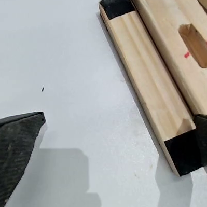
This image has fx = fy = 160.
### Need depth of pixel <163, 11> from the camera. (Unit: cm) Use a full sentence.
Pixel <163, 11> is at a depth of 11.6 cm.

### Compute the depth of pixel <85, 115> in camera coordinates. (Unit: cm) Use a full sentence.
Measured from the camera, pixel <85, 115> is 11.3 cm away.

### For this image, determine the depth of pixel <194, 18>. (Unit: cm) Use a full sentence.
In this image, the depth of pixel <194, 18> is roughly 11.2 cm.

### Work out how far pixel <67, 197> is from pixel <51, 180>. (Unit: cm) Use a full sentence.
The segment joining pixel <67, 197> and pixel <51, 180> has a length of 1.5 cm.

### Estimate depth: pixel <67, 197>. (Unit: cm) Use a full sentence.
The scene depth at pixel <67, 197> is 9.6 cm.

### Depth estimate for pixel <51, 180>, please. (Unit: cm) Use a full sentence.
The scene depth at pixel <51, 180> is 10.0 cm.

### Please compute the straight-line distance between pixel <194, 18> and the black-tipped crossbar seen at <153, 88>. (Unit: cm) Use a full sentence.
In the real scene, pixel <194, 18> and the black-tipped crossbar seen at <153, 88> are separated by 6.1 cm, point to point.

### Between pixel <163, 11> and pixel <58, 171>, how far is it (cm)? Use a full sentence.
The 3D distance between pixel <58, 171> and pixel <163, 11> comes to 13.3 cm.

